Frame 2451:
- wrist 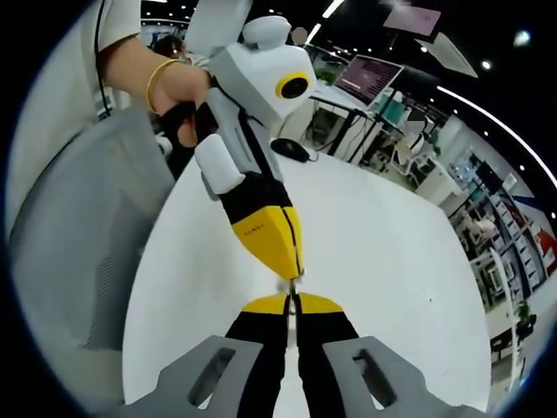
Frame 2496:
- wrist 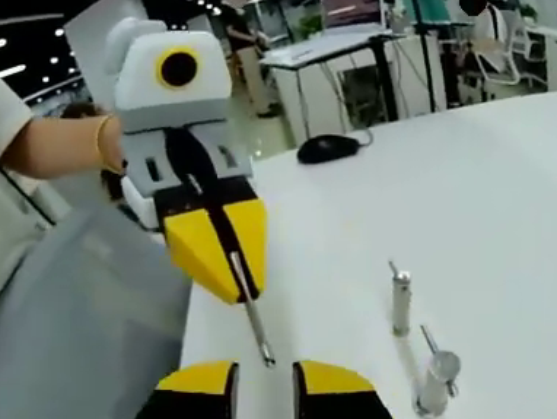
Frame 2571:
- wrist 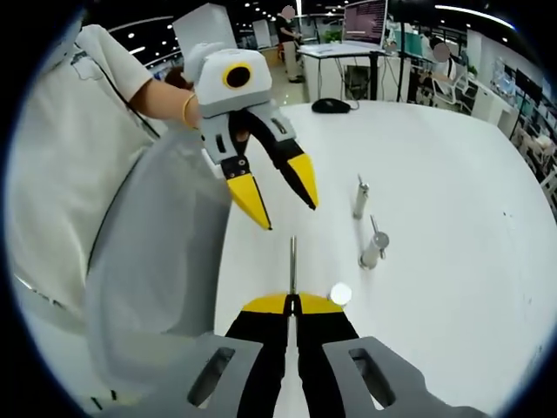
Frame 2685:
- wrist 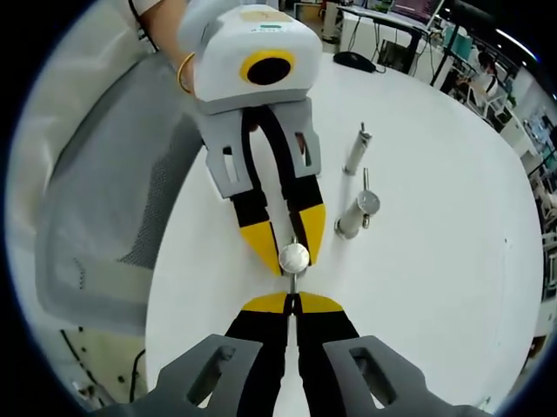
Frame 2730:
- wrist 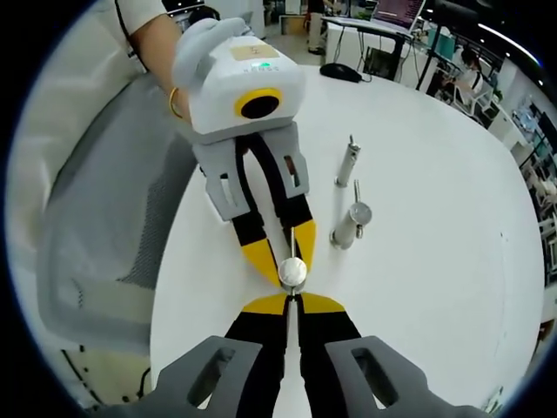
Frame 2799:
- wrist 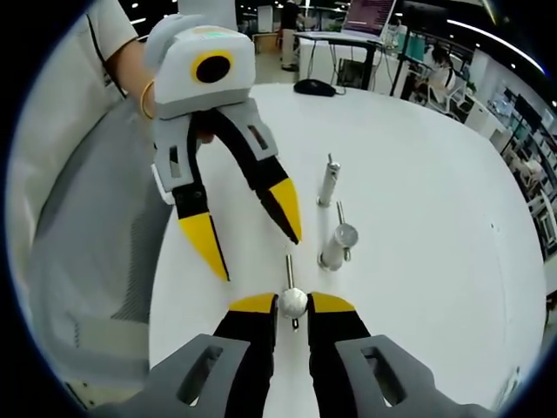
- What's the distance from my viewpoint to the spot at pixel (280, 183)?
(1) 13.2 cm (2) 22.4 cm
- (1) 13.2 cm
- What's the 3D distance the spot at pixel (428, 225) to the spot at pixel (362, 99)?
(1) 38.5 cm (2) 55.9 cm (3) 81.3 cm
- (1) 38.5 cm
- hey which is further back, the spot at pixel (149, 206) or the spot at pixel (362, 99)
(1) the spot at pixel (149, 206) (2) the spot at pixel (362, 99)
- (2) the spot at pixel (362, 99)
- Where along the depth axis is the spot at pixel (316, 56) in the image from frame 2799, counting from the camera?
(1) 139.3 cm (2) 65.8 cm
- (1) 139.3 cm
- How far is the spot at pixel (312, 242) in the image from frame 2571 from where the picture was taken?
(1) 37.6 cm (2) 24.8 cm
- (2) 24.8 cm
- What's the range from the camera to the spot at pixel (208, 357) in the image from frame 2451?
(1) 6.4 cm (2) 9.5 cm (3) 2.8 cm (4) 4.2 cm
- (4) 4.2 cm
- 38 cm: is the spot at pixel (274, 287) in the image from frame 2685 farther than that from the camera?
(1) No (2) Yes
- (1) No
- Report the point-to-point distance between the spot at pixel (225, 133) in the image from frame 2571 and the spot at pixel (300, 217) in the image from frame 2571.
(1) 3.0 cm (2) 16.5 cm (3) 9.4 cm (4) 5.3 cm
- (2) 16.5 cm
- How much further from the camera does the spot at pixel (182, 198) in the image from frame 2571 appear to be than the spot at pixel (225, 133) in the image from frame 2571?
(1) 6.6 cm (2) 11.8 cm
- (2) 11.8 cm
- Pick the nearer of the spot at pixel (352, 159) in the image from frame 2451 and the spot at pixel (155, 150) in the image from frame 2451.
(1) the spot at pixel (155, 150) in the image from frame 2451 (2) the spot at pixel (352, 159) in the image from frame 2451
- (1) the spot at pixel (155, 150) in the image from frame 2451
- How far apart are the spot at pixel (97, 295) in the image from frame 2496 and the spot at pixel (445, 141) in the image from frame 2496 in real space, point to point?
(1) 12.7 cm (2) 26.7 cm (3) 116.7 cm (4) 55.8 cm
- (4) 55.8 cm
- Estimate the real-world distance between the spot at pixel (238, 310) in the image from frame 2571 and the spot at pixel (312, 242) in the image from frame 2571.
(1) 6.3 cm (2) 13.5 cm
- (2) 13.5 cm
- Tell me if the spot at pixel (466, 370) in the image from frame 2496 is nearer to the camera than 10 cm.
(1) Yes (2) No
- (2) No
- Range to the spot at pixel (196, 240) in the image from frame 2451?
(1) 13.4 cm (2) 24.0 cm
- (2) 24.0 cm
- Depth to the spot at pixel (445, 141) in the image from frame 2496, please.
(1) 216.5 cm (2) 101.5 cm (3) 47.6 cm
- (3) 47.6 cm
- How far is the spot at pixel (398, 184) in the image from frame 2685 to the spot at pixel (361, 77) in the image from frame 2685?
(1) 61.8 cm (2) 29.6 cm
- (2) 29.6 cm
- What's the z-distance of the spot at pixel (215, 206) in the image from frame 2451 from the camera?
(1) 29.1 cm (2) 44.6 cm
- (1) 29.1 cm
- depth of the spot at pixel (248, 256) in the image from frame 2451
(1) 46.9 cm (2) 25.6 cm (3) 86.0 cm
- (2) 25.6 cm
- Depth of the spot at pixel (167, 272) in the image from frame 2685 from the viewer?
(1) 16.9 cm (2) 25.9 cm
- (1) 16.9 cm
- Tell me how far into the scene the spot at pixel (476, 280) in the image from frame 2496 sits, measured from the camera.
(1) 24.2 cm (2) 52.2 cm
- (1) 24.2 cm
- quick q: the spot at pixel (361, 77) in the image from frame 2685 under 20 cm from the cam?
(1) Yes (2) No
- (2) No
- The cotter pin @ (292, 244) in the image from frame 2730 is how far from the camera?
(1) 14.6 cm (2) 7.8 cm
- (1) 14.6 cm
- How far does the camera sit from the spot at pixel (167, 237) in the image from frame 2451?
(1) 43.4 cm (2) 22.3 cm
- (2) 22.3 cm
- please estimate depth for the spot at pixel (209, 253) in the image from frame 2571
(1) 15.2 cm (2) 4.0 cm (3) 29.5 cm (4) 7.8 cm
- (3) 29.5 cm
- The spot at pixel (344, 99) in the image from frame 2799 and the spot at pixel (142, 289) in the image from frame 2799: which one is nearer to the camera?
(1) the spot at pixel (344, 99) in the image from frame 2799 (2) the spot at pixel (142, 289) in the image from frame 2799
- (2) the spot at pixel (142, 289) in the image from frame 2799
